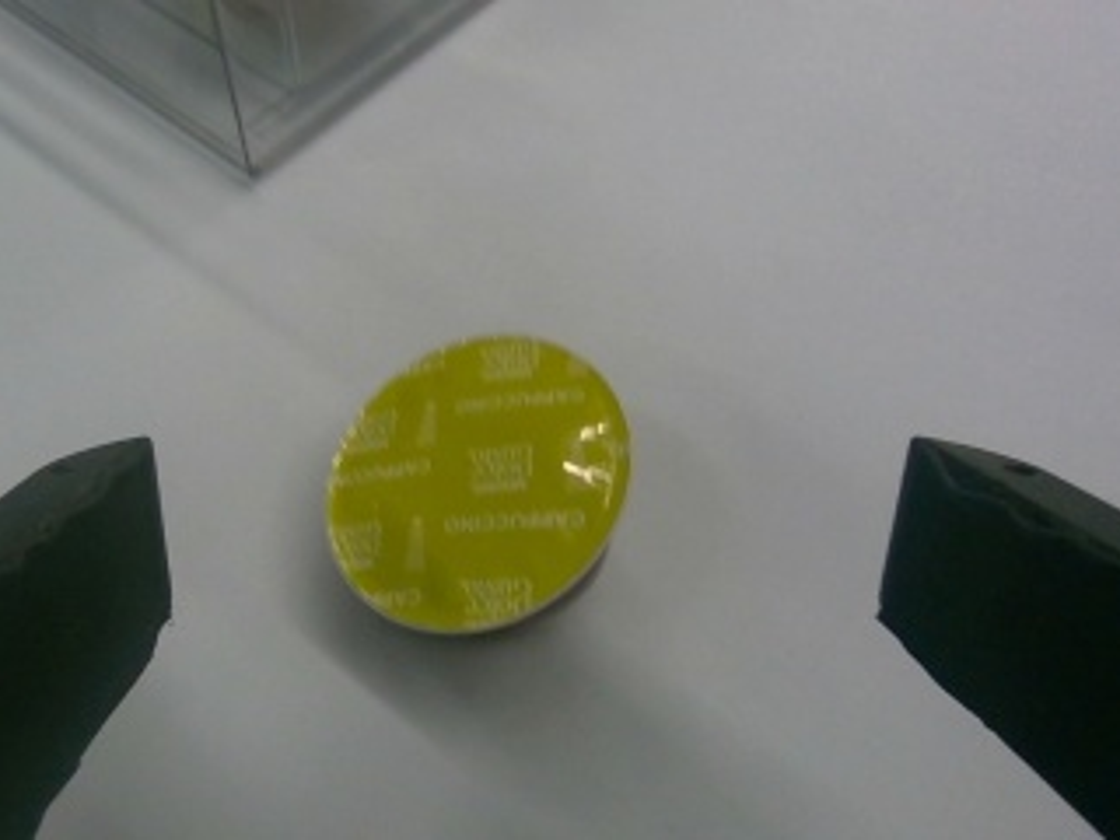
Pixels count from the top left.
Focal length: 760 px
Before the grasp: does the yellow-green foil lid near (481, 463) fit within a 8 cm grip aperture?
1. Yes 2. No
1
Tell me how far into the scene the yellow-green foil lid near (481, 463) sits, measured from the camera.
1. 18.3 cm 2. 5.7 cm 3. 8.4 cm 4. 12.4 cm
4
